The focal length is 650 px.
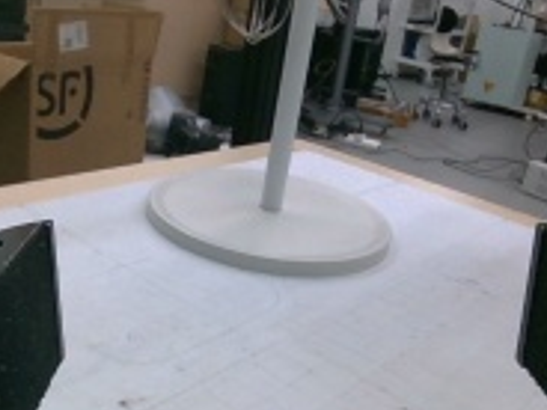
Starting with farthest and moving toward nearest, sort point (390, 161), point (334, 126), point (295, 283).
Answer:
point (334, 126), point (390, 161), point (295, 283)

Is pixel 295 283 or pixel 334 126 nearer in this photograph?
pixel 295 283

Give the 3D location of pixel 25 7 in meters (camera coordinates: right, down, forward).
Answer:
(-1.061, -0.843, 2.708)

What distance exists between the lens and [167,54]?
336.4cm

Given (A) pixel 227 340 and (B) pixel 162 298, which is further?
(B) pixel 162 298

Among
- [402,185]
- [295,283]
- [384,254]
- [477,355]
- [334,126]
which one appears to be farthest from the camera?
[334,126]

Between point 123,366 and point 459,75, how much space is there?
16.273 feet

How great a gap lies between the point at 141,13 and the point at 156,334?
1795 millimetres

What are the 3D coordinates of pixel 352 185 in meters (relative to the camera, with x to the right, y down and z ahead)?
(0.083, -0.020, 0.699)

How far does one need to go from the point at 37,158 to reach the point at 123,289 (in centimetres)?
151.2

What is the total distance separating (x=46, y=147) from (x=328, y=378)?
162.2 centimetres

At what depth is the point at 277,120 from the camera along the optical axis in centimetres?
52.7

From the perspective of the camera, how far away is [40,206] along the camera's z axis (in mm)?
512

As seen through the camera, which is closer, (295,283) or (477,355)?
(477,355)

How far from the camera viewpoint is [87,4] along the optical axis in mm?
2929

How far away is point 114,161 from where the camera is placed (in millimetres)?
2072

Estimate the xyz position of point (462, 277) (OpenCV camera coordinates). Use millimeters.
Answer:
(146, 57, 513)

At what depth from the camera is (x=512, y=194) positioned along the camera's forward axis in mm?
3125

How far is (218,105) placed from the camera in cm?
333.8

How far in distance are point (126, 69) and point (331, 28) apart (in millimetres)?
1940

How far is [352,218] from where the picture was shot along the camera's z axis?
569 mm

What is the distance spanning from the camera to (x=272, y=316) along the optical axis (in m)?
0.41

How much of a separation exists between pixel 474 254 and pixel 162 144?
2247 mm
